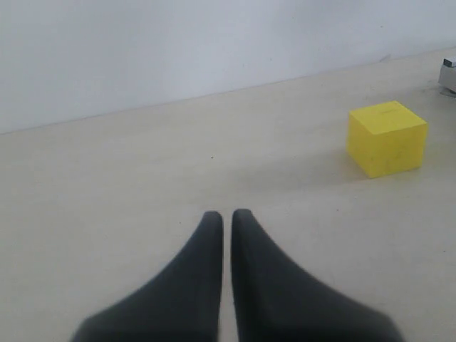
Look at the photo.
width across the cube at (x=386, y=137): 91 millimeters
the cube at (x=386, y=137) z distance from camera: 366 millimeters
